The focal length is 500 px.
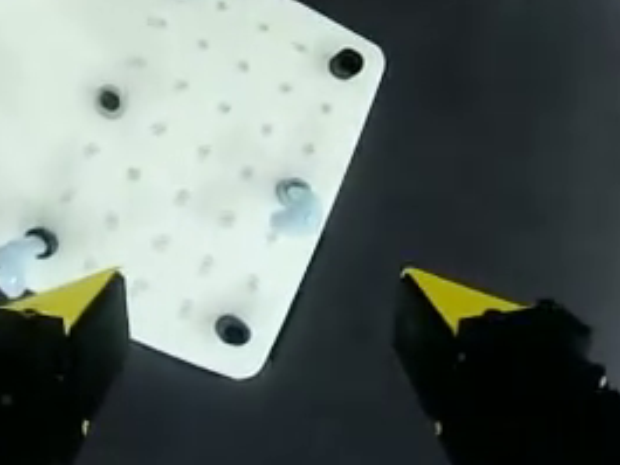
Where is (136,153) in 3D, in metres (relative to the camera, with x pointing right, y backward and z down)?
(-0.067, -0.184, -0.029)

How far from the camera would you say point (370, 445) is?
9.10 inches

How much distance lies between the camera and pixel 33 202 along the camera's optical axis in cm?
17.0

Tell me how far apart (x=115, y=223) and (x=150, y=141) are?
0.035 meters

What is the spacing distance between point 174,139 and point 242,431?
0.131 metres

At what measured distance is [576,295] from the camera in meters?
0.279

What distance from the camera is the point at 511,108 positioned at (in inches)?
10.03

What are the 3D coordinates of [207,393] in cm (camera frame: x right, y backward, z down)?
(-4.2, -20.2, 7.1)

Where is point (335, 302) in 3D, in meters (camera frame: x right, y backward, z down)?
(0.011, -0.221, 0.032)

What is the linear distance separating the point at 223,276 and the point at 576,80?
9.73 inches

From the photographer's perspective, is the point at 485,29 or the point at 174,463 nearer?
the point at 174,463

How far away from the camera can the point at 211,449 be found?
0.204m

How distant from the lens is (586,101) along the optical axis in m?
0.280

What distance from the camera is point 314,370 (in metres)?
0.219

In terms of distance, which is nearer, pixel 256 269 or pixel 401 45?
pixel 256 269

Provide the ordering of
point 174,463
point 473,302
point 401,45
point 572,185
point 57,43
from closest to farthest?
point 473,302 < point 57,43 < point 174,463 < point 401,45 < point 572,185

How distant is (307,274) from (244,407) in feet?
0.217

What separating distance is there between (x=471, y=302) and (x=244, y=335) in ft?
0.368

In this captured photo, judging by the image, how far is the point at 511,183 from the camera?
255 mm

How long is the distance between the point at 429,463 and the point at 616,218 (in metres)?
0.197

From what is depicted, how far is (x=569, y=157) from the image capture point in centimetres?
27.3

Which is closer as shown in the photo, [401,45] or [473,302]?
[473,302]

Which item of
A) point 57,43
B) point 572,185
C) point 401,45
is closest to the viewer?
point 57,43
